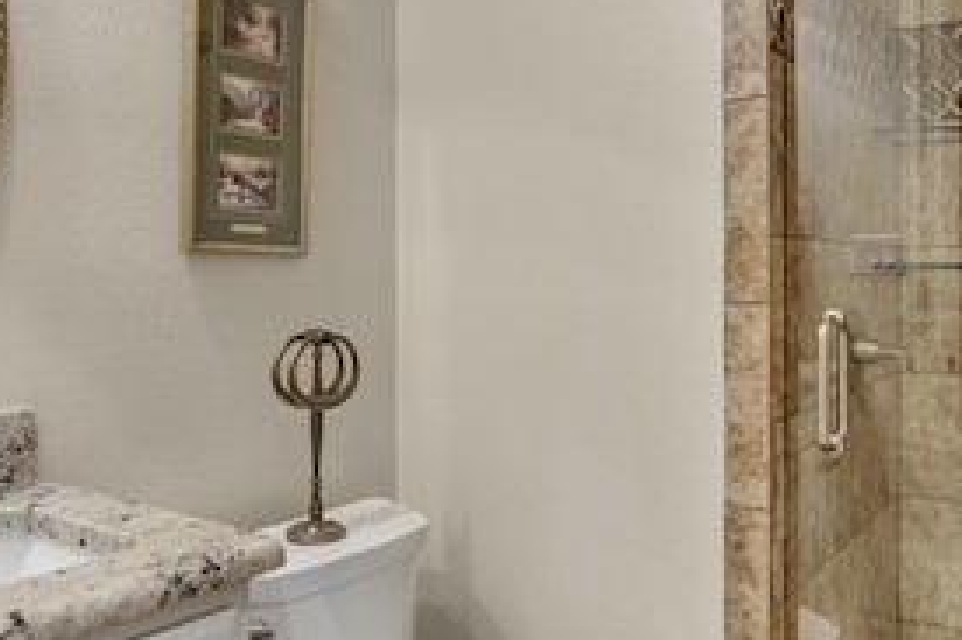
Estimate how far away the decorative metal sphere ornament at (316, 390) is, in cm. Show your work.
Edges: (316, 326), (316, 545)
True size ≈ 39.4 cm
Apparent size = 545 - 326 = 219 px
Focal length ≈ 940 px
Depth = focal length · true size / apparent size = 940 · 39.4 / 219 = 169.1 cm
